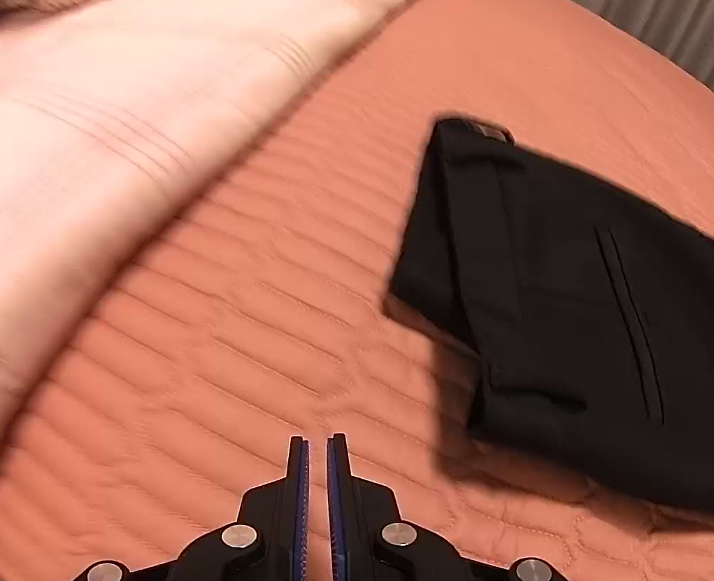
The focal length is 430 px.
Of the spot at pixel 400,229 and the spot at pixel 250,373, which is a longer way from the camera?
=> The spot at pixel 400,229, it's more distant.
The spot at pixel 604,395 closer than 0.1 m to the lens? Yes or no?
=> No
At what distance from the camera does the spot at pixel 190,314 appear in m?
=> Depth: 0.191 m.
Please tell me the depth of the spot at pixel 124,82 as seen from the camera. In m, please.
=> Estimated at 0.237 m.
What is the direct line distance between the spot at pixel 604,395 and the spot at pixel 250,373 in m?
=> 0.167 m
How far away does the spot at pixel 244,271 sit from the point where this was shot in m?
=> Around 0.210 m.
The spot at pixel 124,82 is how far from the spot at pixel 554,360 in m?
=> The distance is about 0.305 m.
